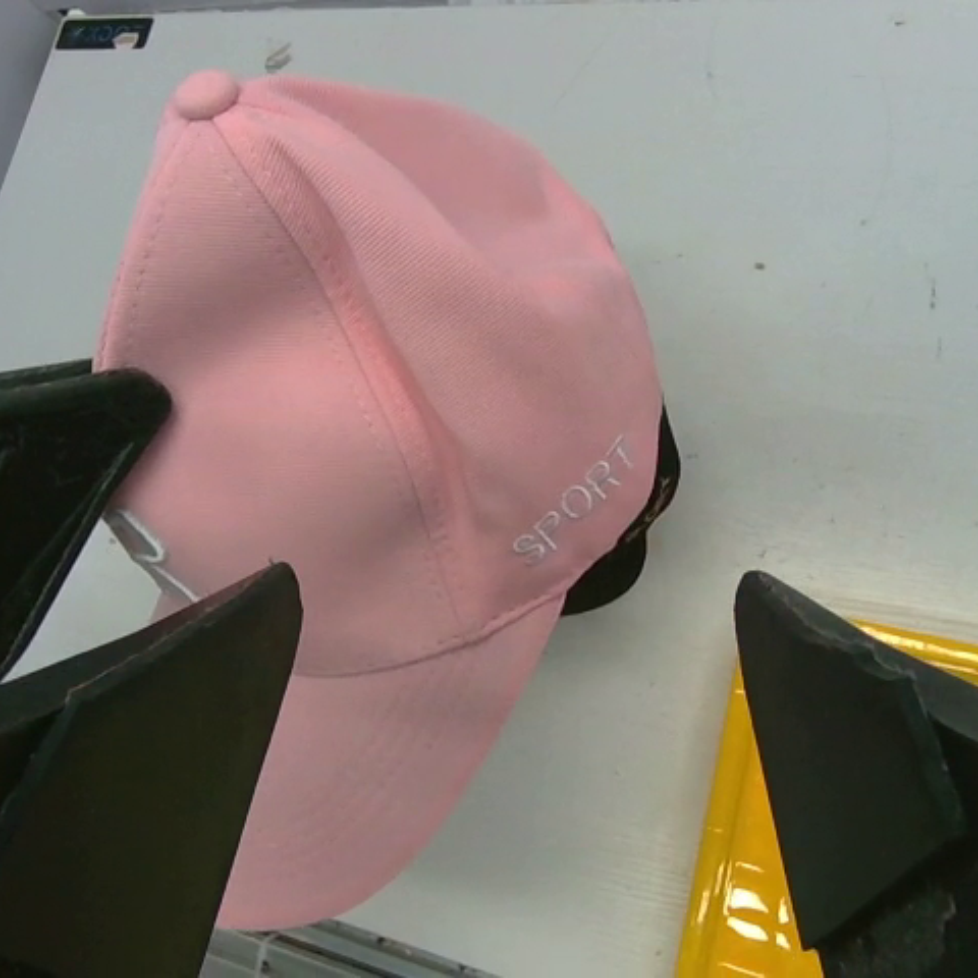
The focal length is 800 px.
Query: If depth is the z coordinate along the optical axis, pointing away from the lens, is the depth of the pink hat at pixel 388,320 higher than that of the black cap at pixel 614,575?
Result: no
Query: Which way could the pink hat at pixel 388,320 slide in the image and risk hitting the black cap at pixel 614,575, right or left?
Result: right
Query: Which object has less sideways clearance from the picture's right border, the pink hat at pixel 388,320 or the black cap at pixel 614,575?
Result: the black cap
